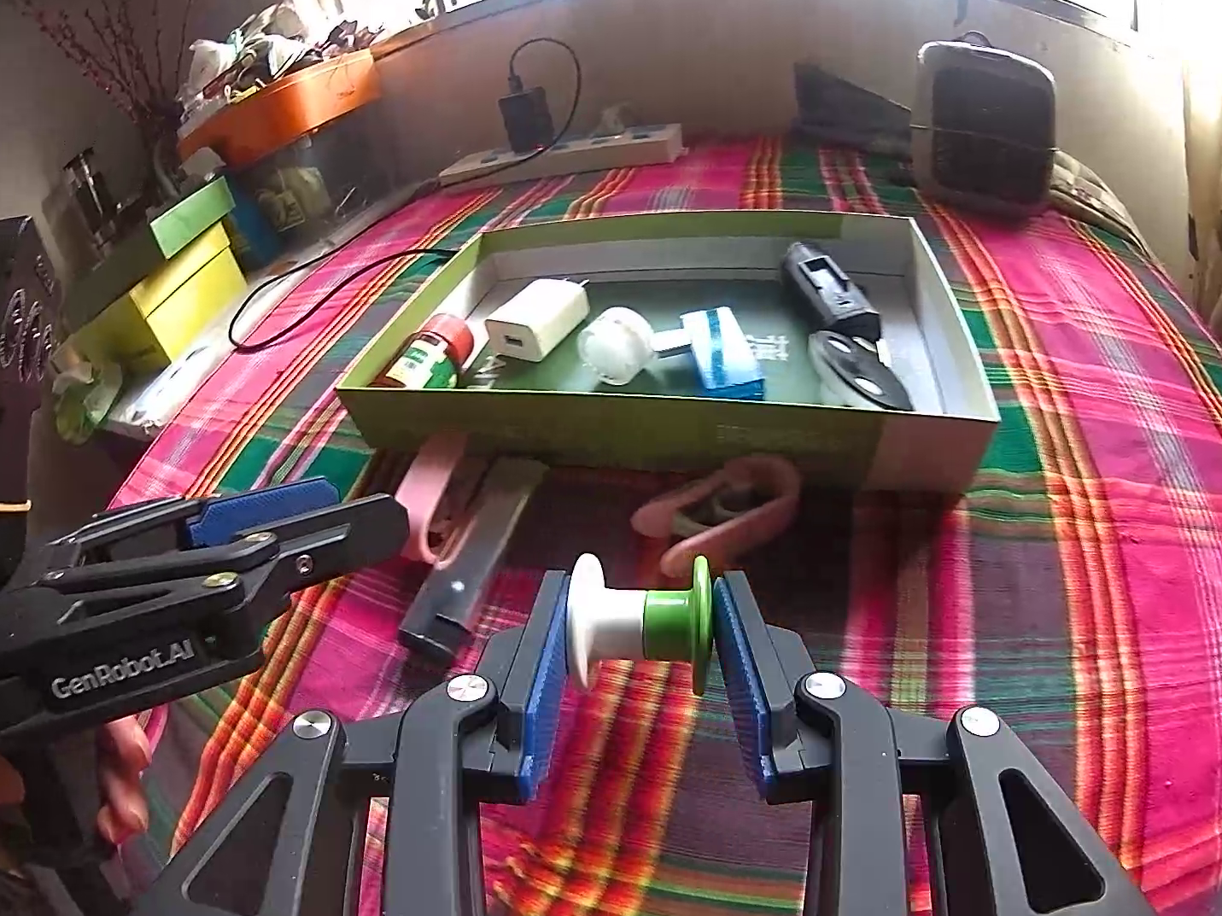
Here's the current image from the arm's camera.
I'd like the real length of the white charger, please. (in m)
0.05
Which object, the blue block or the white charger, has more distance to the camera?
white charger
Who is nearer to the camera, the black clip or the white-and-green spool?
white-and-green spool
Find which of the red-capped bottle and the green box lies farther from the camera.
red-capped bottle
